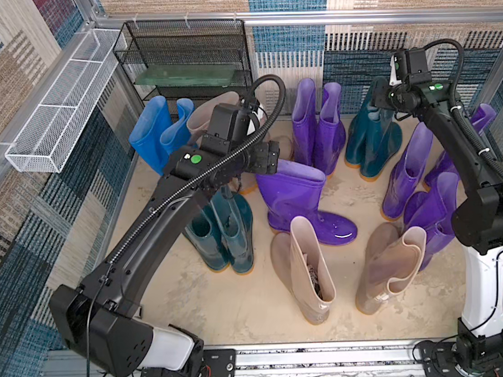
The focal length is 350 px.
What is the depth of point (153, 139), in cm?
83.9
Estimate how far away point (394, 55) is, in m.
0.732
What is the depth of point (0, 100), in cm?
66.4
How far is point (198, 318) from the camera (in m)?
0.820
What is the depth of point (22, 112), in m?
0.704
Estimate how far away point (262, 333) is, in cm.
79.5
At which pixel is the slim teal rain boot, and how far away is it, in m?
(206, 236), 0.663 m
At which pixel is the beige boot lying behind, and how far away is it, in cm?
(402, 253), 65.3 cm
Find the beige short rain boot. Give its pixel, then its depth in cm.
(297, 252), 63.9 cm
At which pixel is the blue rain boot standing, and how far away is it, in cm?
(151, 124), 84.4 cm
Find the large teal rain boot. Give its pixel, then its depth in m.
(237, 234), 0.663 m
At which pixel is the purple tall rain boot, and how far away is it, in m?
(304, 123), 0.864 m
